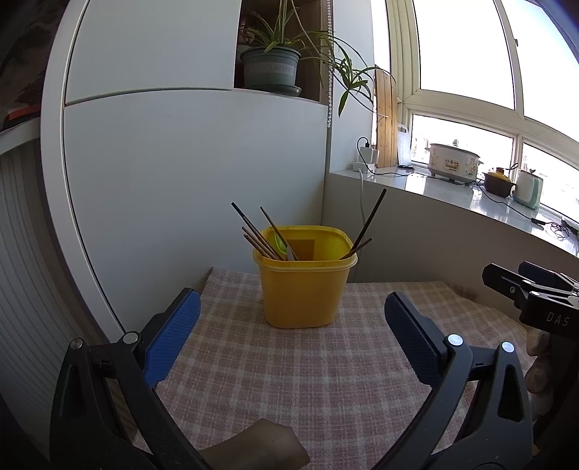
What distance separates the spot at (x=285, y=88) from the camera?
(1) 13 centimeters
(2) 24 centimeters
(3) 43 centimeters
(4) 7 centimeters
3
Please tell me the depth of the spot at (x=334, y=311) as seen from the camera.
(1) 17 centimeters
(2) 67 centimeters
(3) 9 centimeters
(4) 34 centimeters
4
Which is closer: the spot at (x=399, y=317), the spot at (x=196, y=175)?
(1) the spot at (x=196, y=175)
(2) the spot at (x=399, y=317)
2
If I'm looking through this camera, how far away is the spot at (x=333, y=365)?
(1) 27 centimeters
(2) 52 centimeters
(3) 98 centimeters
(4) 187 centimeters
1
